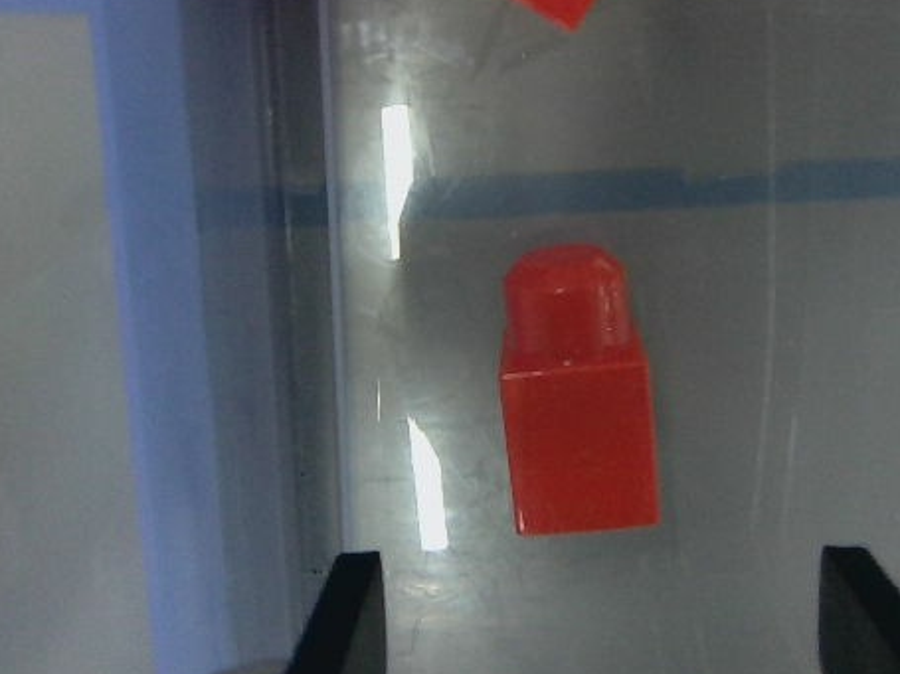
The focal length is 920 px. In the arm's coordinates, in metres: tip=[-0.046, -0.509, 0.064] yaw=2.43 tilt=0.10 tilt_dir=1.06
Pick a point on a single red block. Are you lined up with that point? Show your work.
Single red block: pixel (580, 396)
Where the gripper would land: (584, 496)
Error right in the picture ≈ -0.001 m
Error up in the picture ≈ 0.023 m
Picture right, in the arm's axes = (cos(yaw), sin(yaw)) = (cos(2.43), sin(2.43)) = (-0.757, 0.653)
Picture up, in the arm's axes = (-sin(yaw), cos(yaw)) = (-0.653, -0.757)
Move = error right × picture right + error up × picture up = -0.001 × (-0.757, 0.653) + 0.023 × (-0.653, -0.757) = (-0.014, -0.018) m
Goal = tip + move = (-0.046, -0.509) + (-0.014, -0.018) = (-0.060, -0.527) m
Distance to move = √((-0.014)² + (-0.018)²) = 0.023 m
Lined up (within 0.02 m)? 0.023 ≥ 0.02, so no
